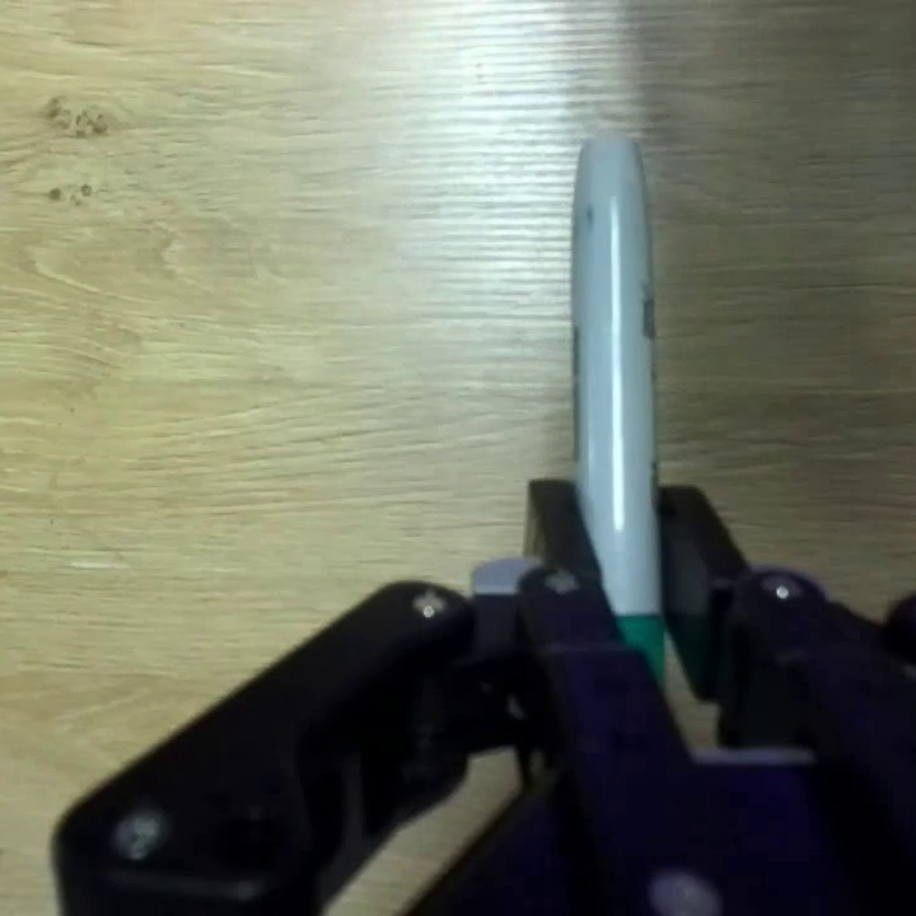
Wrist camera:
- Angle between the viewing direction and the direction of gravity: 4 deg
